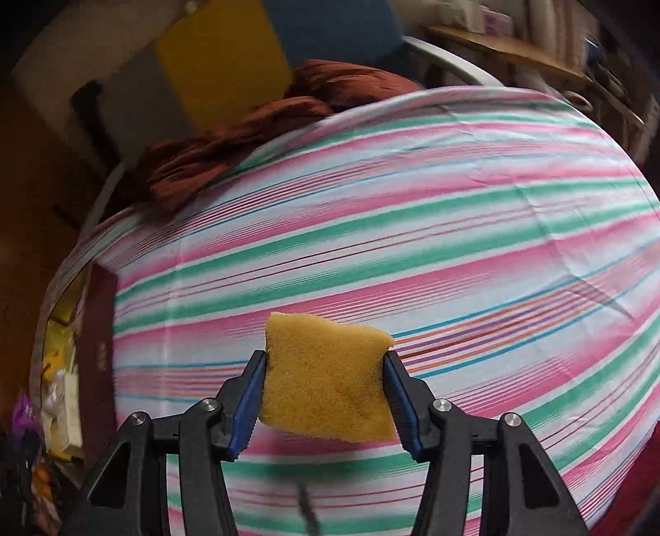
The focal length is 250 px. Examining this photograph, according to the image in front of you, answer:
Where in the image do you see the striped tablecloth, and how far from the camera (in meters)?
(413, 231), 0.189 meters

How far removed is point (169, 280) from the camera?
0.777 ft

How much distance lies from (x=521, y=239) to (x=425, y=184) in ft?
0.327

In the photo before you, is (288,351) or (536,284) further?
(536,284)

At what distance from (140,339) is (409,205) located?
29.7 cm

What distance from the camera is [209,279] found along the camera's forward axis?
0.220 m

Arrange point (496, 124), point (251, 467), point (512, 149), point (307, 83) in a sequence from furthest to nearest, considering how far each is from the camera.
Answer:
point (307, 83), point (496, 124), point (512, 149), point (251, 467)

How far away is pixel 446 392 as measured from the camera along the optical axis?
0.439 feet

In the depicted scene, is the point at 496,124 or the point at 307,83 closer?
the point at 496,124

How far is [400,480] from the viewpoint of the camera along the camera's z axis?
0.116 m

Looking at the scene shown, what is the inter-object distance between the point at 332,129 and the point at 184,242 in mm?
225

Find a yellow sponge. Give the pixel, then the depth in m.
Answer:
[326,384], 0.106 m

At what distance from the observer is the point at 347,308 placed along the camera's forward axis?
0.578 feet

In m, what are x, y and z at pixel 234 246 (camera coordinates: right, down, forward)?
(-0.086, -0.039, 0.229)

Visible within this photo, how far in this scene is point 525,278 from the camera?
14.7 centimetres

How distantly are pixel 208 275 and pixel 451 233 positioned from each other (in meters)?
0.217

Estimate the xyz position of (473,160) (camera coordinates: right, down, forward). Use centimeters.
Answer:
(15.4, -13.0, 20.3)

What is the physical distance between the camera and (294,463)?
13.7cm

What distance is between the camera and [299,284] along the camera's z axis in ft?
0.637
